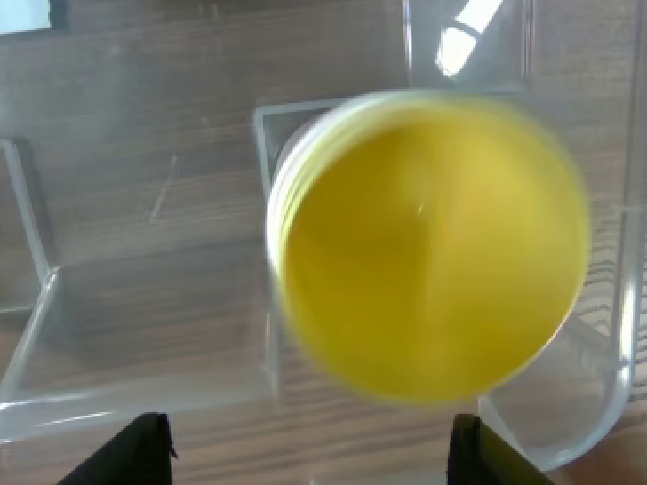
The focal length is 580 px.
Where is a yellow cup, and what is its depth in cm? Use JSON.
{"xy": [367, 194], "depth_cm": 13.7}
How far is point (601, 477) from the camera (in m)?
0.34
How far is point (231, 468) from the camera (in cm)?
30.3
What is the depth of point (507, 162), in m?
0.14
